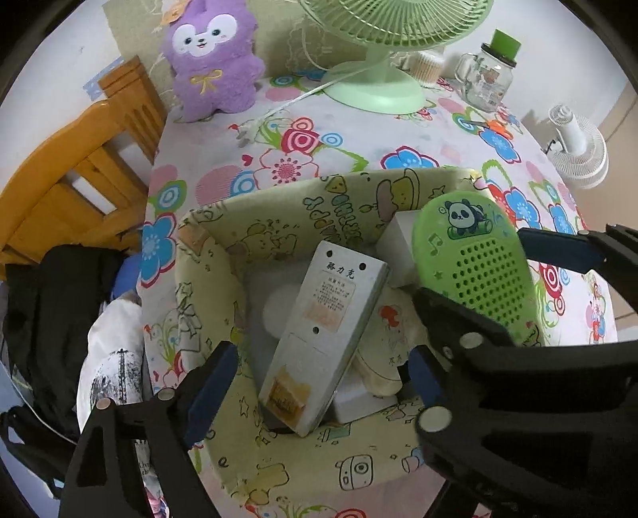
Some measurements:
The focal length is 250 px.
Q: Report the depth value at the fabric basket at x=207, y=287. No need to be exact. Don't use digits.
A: Thirteen centimetres
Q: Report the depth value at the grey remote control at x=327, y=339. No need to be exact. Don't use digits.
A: Fourteen centimetres
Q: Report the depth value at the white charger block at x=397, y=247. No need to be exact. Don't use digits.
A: Sixteen centimetres
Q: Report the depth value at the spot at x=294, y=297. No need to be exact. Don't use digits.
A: Eighteen centimetres
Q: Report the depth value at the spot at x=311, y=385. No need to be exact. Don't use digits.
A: Fourteen centimetres
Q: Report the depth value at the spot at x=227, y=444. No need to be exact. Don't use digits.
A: Nine centimetres
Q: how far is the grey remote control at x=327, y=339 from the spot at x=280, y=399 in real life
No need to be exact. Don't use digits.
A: Five centimetres
